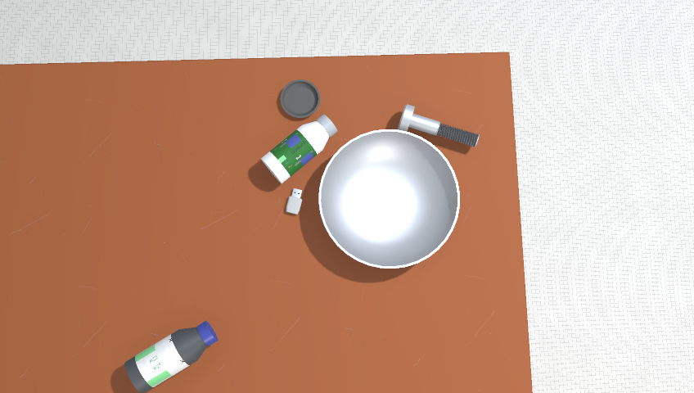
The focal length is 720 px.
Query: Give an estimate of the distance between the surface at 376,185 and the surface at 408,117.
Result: ~10.1 cm
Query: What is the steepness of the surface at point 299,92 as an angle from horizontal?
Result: ~0°
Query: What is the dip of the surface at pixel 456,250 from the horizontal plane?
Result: ~0°
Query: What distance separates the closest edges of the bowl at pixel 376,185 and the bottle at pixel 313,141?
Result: ~2.5 cm
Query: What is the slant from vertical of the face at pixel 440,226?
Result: ~40°
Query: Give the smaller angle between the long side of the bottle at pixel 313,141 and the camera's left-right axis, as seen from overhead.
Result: ~40°
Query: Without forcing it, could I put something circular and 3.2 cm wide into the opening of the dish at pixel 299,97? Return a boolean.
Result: true
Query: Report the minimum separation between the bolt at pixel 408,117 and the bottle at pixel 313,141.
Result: ~8.1 cm
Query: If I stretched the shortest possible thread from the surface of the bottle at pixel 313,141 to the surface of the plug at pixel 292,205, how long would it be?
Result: ~1.6 cm
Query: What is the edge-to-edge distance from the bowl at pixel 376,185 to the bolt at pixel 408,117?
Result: ~1.4 cm
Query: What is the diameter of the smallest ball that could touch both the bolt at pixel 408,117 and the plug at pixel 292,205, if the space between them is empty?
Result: ~15.3 cm
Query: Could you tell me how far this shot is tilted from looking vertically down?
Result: ~10°
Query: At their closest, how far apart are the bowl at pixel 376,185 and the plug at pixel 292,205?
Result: ~3.9 cm
